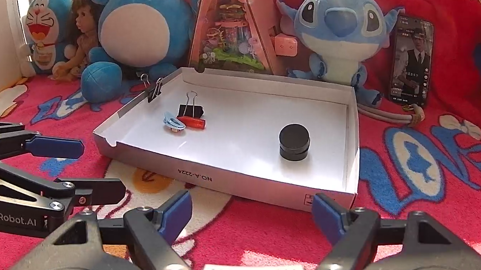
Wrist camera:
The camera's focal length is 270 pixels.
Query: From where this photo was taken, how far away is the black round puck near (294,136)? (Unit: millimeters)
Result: Its depth is about 296 mm.
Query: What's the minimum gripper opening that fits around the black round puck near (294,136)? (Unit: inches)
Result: Roughly 1.3 in.
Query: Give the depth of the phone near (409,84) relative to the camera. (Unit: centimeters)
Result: Somewhere near 41.2 cm.
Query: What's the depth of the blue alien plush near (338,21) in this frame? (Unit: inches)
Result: It's roughly 13.6 in from the lens.
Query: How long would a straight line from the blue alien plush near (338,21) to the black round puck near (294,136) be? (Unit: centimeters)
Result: Roughly 18.5 cm in a straight line.
